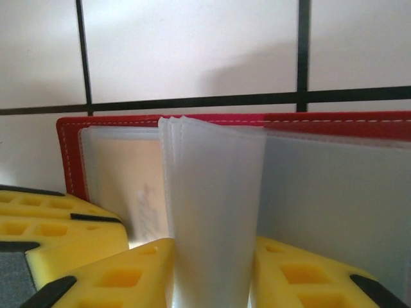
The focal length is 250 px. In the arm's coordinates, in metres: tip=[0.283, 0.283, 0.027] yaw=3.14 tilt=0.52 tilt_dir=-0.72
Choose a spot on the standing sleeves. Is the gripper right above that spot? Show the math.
Standing sleeves: at (215, 212)
Going straight down, the gripper lands at: (215, 245)
Gap right in the picture ≈ 0.000 m
Gap up in the picture ≈ 0.013 m
Picture right, in the arm's axes = (cos(yaw), sin(yaw)) = (cos(3.14), sin(3.14)) = (-1.000, 0.002)
Picture up, in the arm's axes = (-sin(yaw), cos(yaw)) = (-0.002, -1.000)
Move = gap right × picture right + gap up × picture up = 0.000 × (-1.000, 0.002) + 0.013 × (-0.002, -1.000) = (0.000, -0.013) m
New position = tip + move = (0.283, 0.283) + (0.000, -0.013) = (0.283, 0.270) m
Length of the move = √(0.000² + (-0.013)²) = 0.013 m
Lined up (within 0.02 m)? 0.013 < 0.02, so yes
